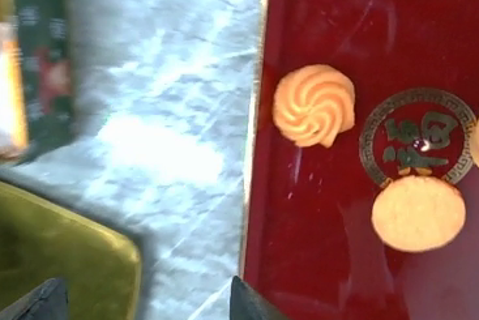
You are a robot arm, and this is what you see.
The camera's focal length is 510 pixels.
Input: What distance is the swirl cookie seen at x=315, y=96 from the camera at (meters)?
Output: Its depth is about 0.25 meters.
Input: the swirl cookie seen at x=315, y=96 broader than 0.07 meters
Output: no
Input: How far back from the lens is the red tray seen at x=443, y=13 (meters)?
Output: It's about 0.23 meters away.
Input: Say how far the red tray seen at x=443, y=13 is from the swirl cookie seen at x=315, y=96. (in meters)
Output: Just about 0.07 meters.
